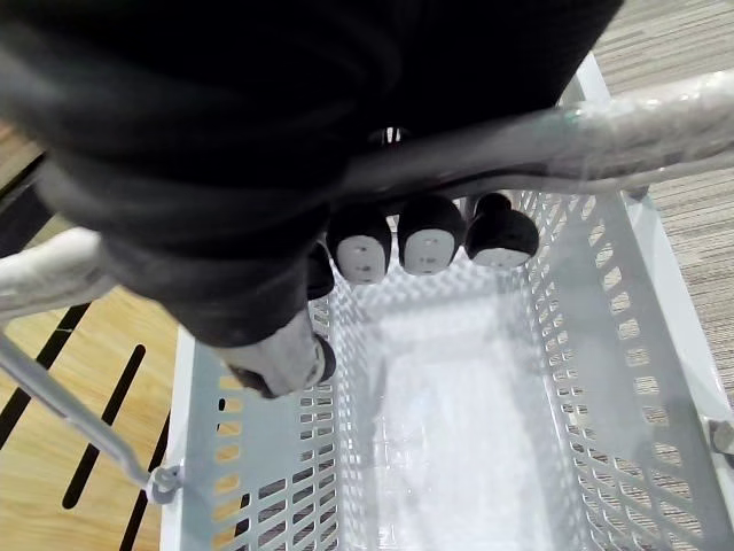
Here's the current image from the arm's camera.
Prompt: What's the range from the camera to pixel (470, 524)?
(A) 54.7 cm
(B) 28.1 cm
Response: B

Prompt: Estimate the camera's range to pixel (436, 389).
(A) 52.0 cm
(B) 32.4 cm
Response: B

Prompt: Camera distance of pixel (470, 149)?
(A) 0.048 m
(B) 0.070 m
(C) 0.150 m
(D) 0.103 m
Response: B

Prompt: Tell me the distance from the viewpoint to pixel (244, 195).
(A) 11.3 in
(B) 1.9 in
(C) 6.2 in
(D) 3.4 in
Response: B

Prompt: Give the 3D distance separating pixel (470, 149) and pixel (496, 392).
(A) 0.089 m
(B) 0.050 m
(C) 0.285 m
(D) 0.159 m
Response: C

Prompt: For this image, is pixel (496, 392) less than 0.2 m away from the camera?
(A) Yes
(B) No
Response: B

